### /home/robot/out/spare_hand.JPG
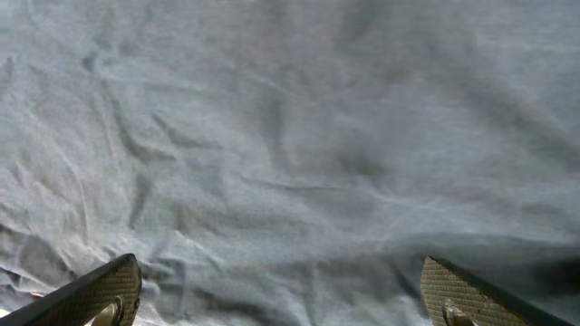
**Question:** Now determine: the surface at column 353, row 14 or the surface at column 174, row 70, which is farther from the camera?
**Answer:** The surface at column 174, row 70 lies farther out.

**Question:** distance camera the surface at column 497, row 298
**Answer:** The camera is 2.6in from the surface at column 497, row 298.

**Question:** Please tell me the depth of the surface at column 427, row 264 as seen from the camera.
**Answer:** Its depth is about 3.7in.

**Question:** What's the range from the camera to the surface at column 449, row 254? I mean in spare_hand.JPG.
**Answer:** Somewhere near 4.6in.

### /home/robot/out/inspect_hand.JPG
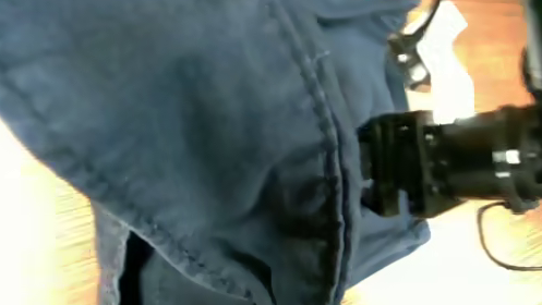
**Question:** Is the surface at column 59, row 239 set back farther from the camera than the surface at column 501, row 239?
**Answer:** No.

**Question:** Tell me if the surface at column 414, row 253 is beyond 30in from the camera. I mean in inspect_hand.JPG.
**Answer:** No.

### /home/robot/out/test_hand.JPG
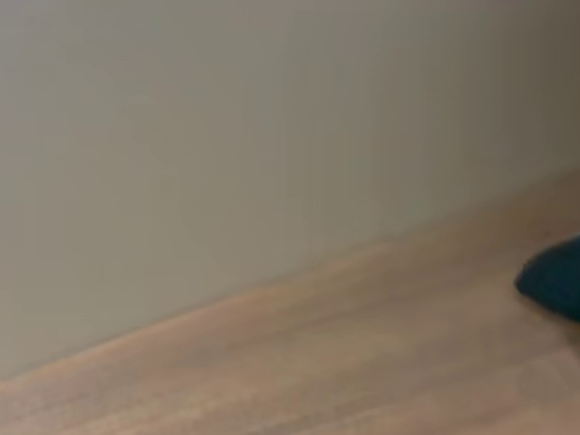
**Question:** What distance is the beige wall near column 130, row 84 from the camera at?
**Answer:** It's 21.9in away.

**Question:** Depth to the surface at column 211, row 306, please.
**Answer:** Approximately 25.4in.

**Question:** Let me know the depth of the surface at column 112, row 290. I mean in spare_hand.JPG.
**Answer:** Estimated at 3.1in.

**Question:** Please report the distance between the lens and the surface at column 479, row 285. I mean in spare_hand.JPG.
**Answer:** The depth is 2.8in.

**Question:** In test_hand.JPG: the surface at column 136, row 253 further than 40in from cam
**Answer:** No.

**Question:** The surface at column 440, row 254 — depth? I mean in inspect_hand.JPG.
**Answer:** It's roughly 14.1in from the lens.

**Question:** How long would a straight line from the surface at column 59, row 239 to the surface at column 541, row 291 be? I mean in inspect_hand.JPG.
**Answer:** It comes to 21.0in.

